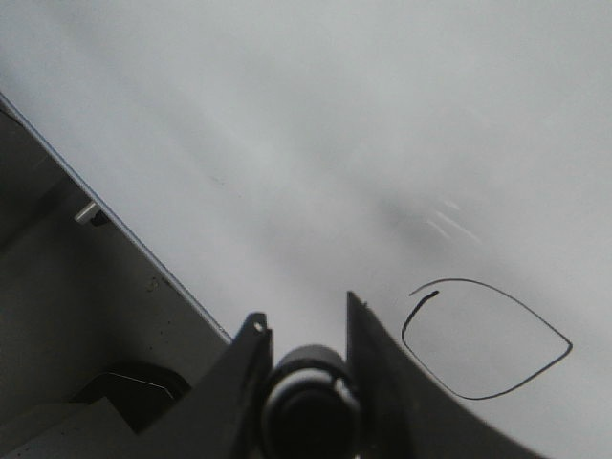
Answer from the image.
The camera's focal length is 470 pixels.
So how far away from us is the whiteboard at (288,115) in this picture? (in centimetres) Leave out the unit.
29
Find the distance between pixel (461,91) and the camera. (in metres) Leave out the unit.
0.21
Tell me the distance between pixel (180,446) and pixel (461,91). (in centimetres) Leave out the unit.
19
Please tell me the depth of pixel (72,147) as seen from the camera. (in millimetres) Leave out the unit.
524
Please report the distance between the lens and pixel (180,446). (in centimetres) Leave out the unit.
6
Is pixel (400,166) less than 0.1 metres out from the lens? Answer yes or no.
No.
